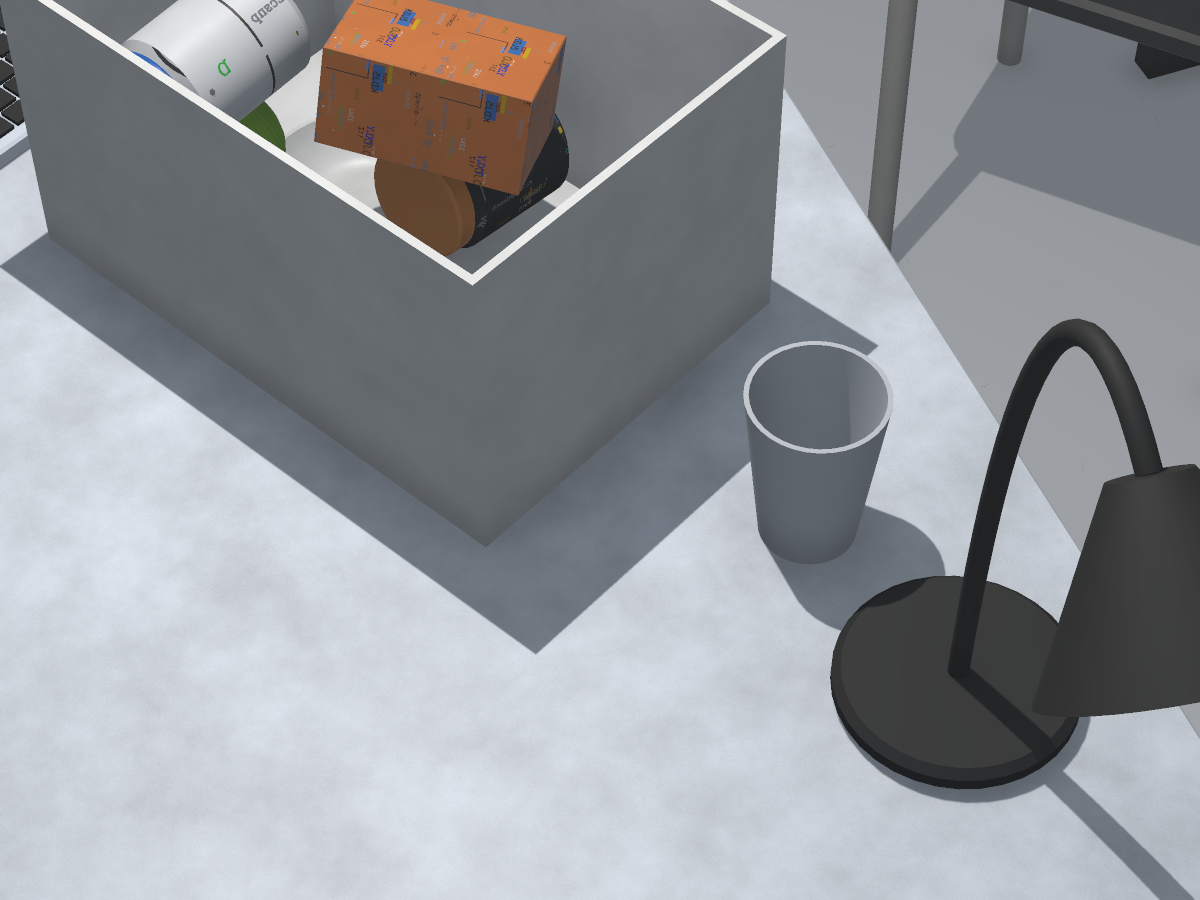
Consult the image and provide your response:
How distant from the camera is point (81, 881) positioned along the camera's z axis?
1.513 metres

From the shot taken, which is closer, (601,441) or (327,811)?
(327,811)

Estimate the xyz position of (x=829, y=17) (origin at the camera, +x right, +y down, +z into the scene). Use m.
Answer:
(0.267, -0.503, 3.323)

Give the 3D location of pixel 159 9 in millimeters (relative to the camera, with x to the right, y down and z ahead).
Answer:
(-274, -274, 1779)

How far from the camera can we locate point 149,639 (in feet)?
5.302

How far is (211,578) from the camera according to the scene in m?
1.644

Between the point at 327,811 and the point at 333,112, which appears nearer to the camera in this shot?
the point at 327,811

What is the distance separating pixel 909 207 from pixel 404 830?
5.621ft

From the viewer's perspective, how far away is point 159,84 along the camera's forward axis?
5.239ft

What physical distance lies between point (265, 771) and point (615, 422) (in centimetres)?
30.8

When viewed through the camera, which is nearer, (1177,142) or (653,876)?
(653,876)

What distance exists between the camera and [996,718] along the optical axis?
5.113 ft

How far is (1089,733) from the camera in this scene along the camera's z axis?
1.574 m

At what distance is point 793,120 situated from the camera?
6.206 ft

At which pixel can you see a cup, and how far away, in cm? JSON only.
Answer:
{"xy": [814, 415], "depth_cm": 164.4}

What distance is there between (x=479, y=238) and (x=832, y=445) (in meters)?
0.259

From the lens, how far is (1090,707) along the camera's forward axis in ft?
3.924

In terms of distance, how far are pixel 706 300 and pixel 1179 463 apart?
4.215 feet
